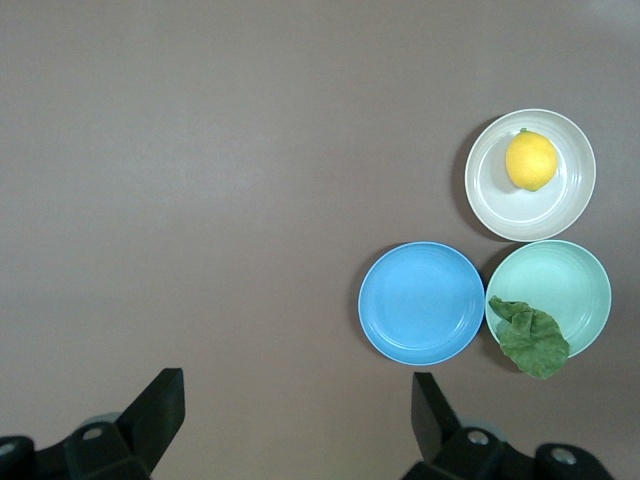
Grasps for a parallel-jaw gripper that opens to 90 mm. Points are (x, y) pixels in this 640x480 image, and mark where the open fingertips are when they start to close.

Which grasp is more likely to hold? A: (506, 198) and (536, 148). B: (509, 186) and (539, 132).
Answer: B

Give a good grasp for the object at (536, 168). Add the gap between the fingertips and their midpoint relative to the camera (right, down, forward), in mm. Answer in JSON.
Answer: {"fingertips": [[514, 190], [539, 131]], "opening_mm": 90, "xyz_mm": [299, -122, 564]}

